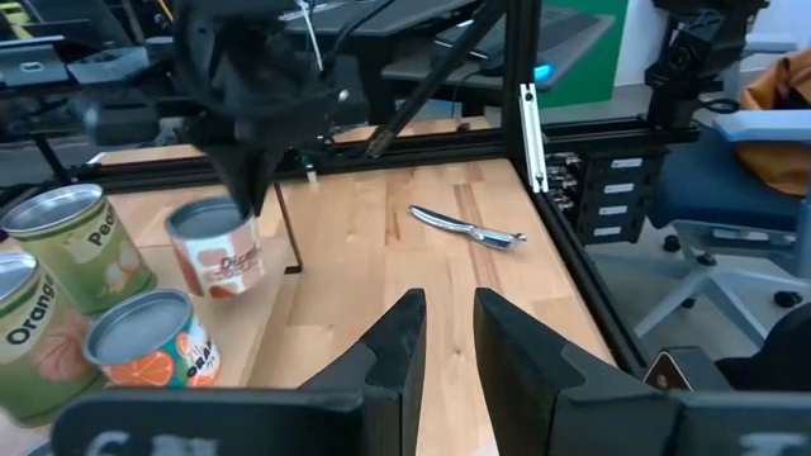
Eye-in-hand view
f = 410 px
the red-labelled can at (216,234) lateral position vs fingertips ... left: 152 mm
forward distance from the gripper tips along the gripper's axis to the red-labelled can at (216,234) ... 182 mm
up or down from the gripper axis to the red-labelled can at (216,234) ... down
